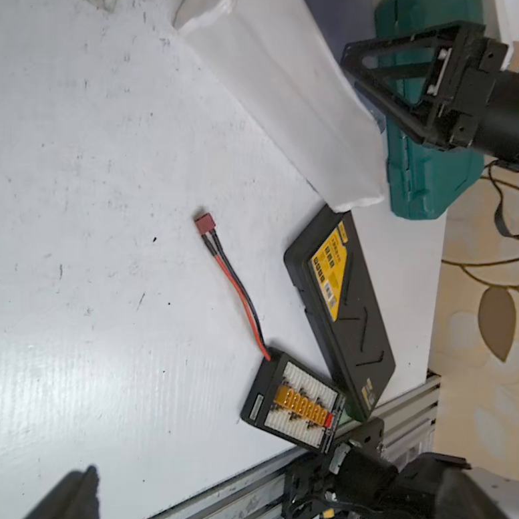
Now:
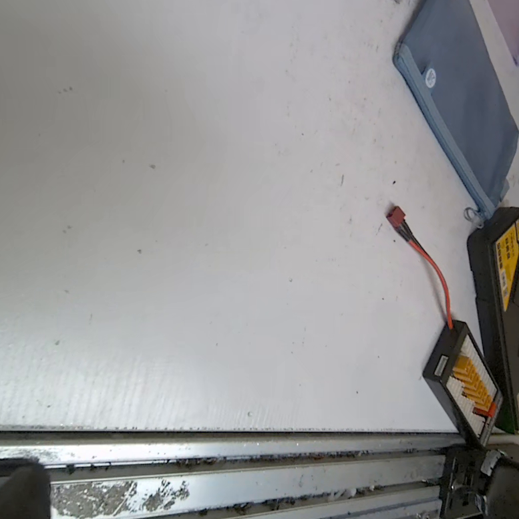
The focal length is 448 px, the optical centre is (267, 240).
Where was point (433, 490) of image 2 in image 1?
[274, 511]
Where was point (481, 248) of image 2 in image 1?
[297, 267]
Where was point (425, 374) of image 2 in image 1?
[243, 417]
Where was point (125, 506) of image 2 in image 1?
out of view
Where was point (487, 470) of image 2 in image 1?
[337, 469]
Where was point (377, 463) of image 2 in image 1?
out of view
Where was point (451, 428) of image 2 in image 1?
[290, 446]
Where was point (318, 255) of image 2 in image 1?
[42, 372]
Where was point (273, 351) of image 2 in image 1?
out of view
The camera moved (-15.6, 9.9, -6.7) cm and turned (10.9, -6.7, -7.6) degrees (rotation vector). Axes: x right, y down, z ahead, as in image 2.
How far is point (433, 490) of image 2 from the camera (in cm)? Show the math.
In image 1: (274, 511)
Lens distortion: small, but non-square pixels can throw off triangulation
Depth by eye ~ 46.5 cm
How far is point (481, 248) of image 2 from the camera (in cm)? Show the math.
In image 1: (297, 267)
Lens distortion: small
With the camera's turn undone = (297, 267) rotated by (-10.9, 6.7, 7.6) degrees = (342, 363)
Shift in x = 342 - 481 = -139 px
Pixels from centre = 342 - 267 = 75 px
Depth = (focal length * move right - pixels from centre * move ahead) / shift = (448 * (-15.6) - 75 * (-6.7)) / (-139) = (-6988.8 - (-502.5)) / (-139) = -6486.3 / (-139) = 46.7 cm
